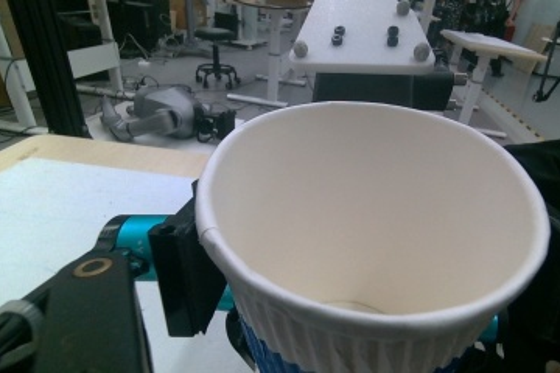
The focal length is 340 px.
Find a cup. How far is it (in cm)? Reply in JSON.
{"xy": [371, 233], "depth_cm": 11.9}
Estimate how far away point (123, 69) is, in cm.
282.1
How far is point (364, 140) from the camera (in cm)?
10.5
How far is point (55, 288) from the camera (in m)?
0.057
